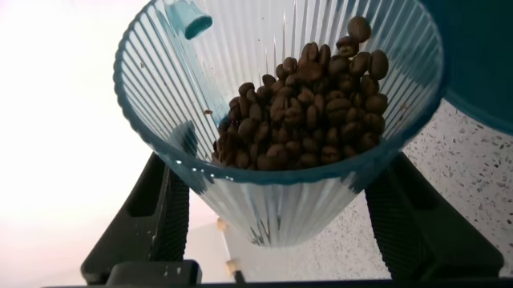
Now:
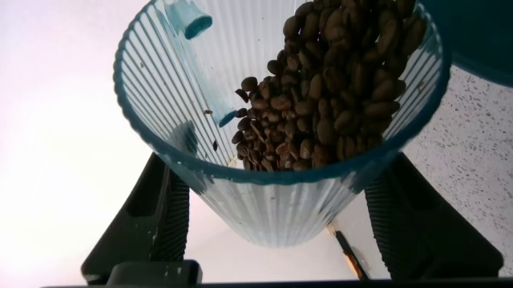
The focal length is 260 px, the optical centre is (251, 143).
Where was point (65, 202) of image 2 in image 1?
out of view
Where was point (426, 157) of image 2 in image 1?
[356, 204]
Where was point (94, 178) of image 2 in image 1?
out of view
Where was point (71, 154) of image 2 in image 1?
out of view
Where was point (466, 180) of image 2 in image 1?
hidden
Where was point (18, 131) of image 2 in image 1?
out of view
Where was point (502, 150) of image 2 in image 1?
hidden
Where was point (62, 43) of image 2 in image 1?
out of view
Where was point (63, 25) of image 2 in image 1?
out of view
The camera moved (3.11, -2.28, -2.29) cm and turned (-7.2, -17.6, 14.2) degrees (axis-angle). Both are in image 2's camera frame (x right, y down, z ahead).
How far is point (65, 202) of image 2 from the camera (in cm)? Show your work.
Match in image 1: out of view, so can't triangulate
Depth by eye ≈ 66.4 cm
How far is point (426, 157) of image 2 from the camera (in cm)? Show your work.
Match in image 1: (356, 204)
Lens distortion: small
Without the rotation = (356, 204) rotated by (7.2, 17.6, -14.2) degrees = (473, 136)
Parallax in x = 473 - 426 = 47 px
Pixels from centre = 473 - 251 = 222 px
Depth = (focal length × move right - pixels from centre × move ahead) / parallax = (260 × 3.11 - 222 × (-2.29)) / 47 = (808.6 - (-508.38)) / 47 = 1316.98 / 47 = 28.0 cm
